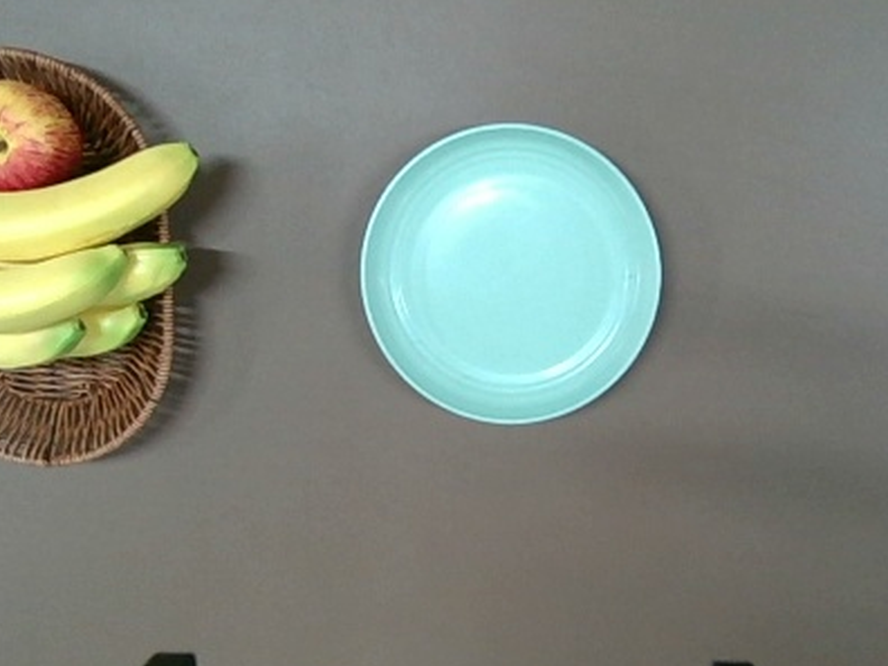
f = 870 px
Q: If the red-yellow apple were slid straight up to the top edge of the photo, would it still be in the left half?
A: Yes.
Q: Say someone nudges the red-yellow apple straight toward the middle of the picture. Would it slide left or right?
A: Right.
Q: If a sorter got both items wrong, which would it have put in the 'large' bin: the pale mint plate located at (507, 272) or the red-yellow apple?
A: The red-yellow apple.
